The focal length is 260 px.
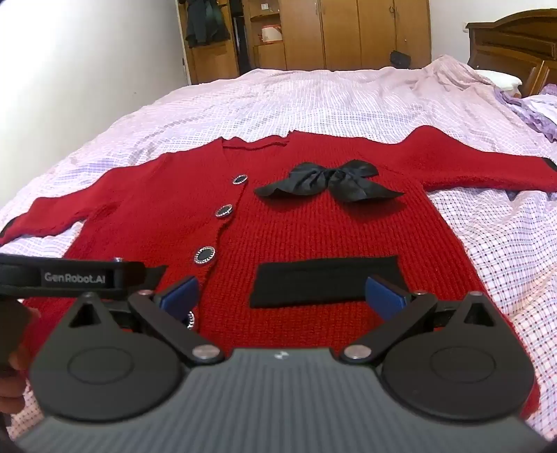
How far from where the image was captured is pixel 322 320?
16.0 cm

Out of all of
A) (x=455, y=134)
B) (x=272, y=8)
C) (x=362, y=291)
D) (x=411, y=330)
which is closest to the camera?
(x=411, y=330)

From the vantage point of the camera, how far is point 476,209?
9.01 inches

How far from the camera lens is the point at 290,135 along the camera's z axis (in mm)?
438

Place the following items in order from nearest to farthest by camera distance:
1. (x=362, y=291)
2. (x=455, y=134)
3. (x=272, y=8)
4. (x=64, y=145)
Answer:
(x=362, y=291) → (x=455, y=134) → (x=64, y=145) → (x=272, y=8)

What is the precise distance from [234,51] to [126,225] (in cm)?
314.0

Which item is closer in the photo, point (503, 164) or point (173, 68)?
point (503, 164)

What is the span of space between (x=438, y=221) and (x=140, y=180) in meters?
0.42

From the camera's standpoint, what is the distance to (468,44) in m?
1.34

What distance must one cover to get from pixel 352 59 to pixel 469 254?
2.76m

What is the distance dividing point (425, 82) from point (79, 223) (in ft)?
3.94

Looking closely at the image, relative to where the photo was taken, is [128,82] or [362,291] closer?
[362,291]

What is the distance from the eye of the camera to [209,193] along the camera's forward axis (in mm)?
317

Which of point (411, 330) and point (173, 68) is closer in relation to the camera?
point (411, 330)

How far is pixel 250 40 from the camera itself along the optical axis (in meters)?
2.65

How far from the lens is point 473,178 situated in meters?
0.26

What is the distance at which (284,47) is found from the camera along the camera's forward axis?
7.882 feet

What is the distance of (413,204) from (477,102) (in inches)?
25.79

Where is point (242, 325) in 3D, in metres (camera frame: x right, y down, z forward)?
(-0.026, 0.072, 0.164)

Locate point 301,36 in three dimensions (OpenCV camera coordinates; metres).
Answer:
(0.212, -1.896, 2.235)

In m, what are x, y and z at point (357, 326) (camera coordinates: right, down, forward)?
(0.049, 0.069, 0.152)

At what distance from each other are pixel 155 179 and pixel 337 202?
0.28 m

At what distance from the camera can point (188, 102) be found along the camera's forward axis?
905 mm
